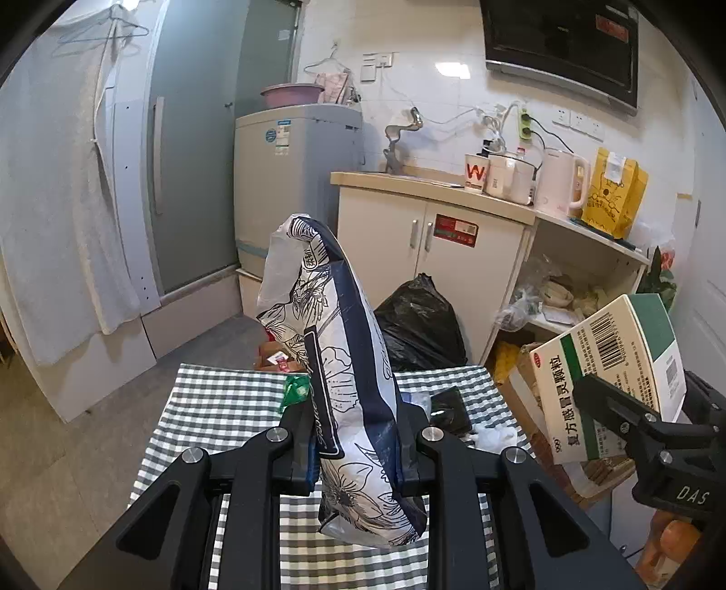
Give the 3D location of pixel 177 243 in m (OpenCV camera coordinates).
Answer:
(-0.790, -0.306, 1.058)

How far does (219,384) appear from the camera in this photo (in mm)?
412

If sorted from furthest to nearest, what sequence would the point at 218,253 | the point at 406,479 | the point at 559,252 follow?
the point at 218,253 → the point at 559,252 → the point at 406,479

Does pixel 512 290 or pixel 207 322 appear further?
pixel 207 322

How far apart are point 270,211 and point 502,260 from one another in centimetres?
91.0

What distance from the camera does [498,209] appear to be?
72.4 cm

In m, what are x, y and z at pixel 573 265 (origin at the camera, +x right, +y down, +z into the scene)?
(0.991, -0.207, 0.955)

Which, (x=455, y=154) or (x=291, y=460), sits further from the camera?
(x=455, y=154)

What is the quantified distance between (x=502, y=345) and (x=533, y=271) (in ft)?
1.365

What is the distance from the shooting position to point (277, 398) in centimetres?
41.2

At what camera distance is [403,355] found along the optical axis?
91.9 centimetres

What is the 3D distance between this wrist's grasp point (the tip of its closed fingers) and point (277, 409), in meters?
0.307

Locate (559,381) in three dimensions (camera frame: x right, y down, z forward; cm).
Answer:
(11.3, 3.8, 11.8)

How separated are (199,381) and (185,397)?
1.51 inches

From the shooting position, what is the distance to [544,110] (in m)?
0.739

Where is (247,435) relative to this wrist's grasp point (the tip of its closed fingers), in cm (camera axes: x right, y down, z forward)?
(-14.6, 13.9, 21.6)

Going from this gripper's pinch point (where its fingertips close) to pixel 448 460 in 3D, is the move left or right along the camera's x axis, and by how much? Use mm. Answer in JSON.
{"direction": "right", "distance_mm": 26}

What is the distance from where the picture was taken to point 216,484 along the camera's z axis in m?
0.061

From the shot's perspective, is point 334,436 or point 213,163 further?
point 213,163

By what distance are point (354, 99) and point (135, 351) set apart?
5.365 feet

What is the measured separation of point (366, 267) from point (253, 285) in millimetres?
616

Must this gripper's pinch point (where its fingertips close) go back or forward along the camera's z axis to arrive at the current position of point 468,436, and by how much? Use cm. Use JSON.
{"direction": "forward", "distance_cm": 22.1}

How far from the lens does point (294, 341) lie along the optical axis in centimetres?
10.0

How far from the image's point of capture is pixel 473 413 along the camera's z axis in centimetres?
40.5

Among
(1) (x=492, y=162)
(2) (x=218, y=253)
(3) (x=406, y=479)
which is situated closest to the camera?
(3) (x=406, y=479)

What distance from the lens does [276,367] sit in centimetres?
85.0

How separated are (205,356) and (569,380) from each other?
1.367 m
